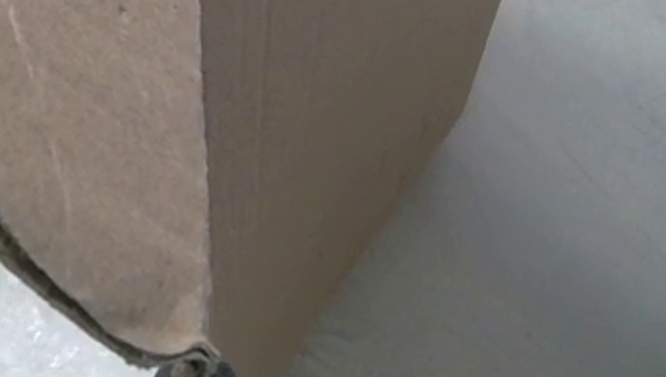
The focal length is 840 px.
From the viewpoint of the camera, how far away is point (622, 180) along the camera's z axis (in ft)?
1.338

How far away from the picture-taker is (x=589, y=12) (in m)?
0.452

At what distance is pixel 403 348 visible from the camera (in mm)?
371

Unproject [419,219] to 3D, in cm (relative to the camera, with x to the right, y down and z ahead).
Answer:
(3.8, 1.5, 39.8)

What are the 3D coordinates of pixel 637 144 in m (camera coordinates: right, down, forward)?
(0.140, -0.020, 0.417)

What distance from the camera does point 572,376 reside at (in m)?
0.366

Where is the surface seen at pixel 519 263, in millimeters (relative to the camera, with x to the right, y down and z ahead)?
(81, 34, 389)

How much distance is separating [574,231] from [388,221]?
82 mm

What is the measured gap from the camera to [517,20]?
45.1 centimetres

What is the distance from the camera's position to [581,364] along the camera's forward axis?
368 mm

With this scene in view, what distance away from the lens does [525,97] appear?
429 millimetres

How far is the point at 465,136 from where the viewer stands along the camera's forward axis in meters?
0.419

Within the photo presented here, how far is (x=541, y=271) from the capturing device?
38.8 cm
